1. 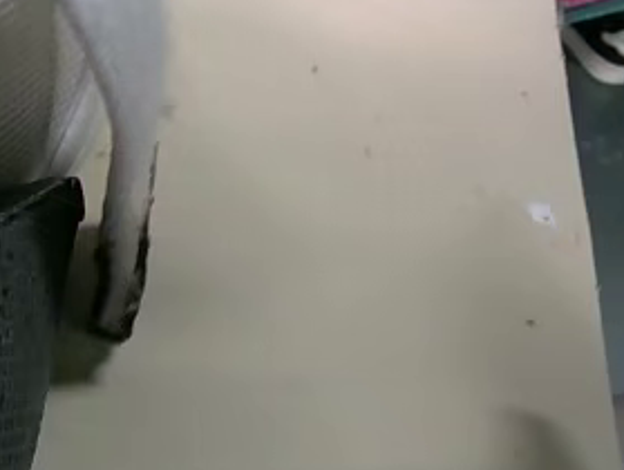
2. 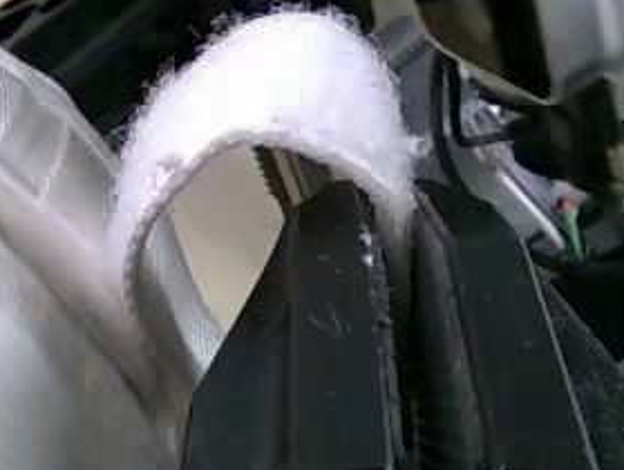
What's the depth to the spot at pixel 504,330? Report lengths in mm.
67
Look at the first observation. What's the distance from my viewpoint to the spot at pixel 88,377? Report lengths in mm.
99
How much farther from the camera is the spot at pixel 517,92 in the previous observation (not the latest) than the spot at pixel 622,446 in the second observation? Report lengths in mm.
104
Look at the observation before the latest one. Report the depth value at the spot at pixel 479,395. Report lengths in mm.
112
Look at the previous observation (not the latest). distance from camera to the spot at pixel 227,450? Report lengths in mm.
97
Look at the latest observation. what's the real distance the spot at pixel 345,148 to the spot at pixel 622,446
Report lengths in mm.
34
